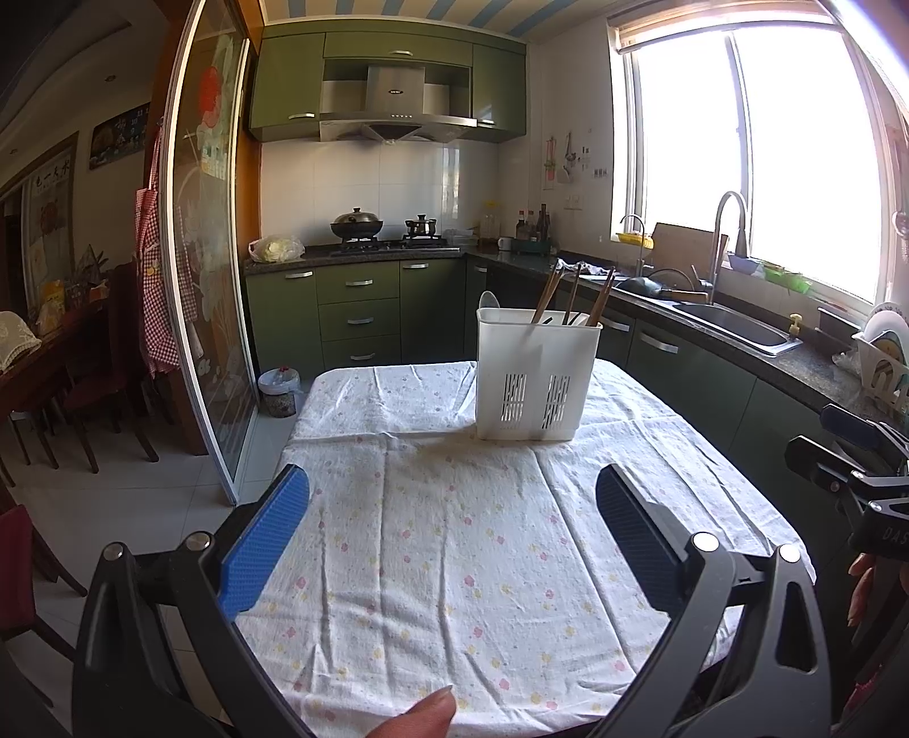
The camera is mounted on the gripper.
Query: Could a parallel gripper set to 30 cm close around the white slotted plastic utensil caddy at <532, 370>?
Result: yep
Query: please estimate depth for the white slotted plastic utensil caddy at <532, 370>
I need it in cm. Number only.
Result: 39.3
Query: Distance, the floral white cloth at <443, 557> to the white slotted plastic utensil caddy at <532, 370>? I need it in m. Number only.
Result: 0.224
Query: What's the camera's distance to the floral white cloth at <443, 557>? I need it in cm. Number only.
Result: 27.6
